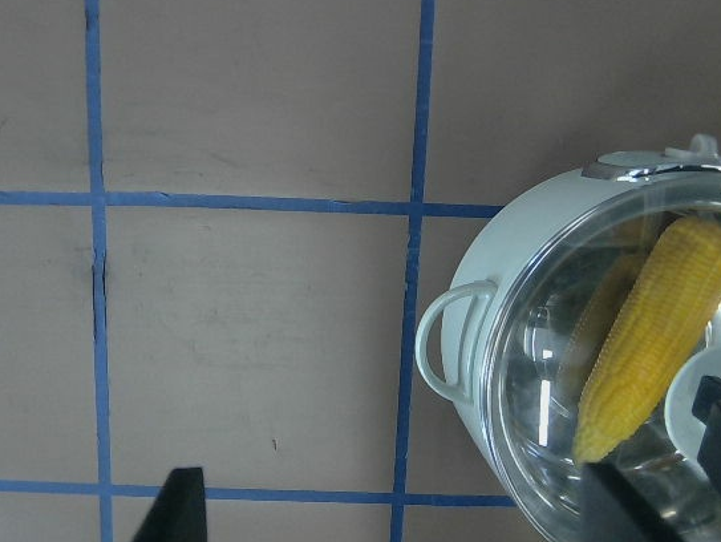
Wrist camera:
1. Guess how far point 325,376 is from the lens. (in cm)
about 48.8 centimetres
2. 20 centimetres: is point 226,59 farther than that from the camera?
yes
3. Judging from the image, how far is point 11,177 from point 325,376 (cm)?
about 28.3 centimetres
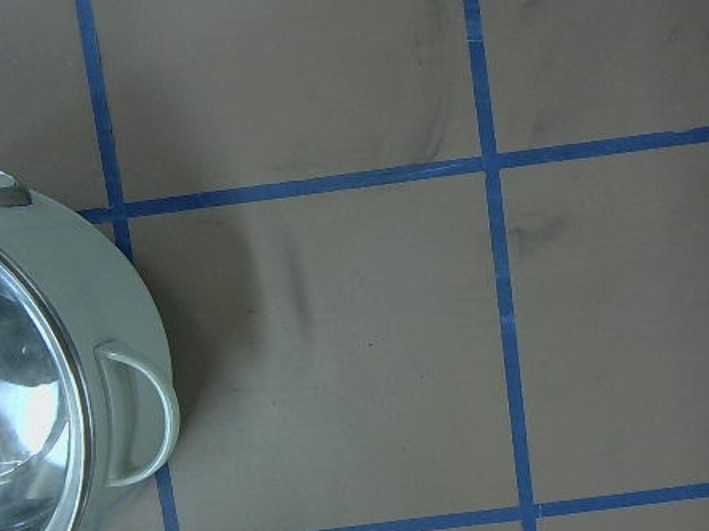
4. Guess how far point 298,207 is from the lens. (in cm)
about 48.4 centimetres
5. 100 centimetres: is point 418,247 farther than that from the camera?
no
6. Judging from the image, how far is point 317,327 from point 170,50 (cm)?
about 19.9 centimetres
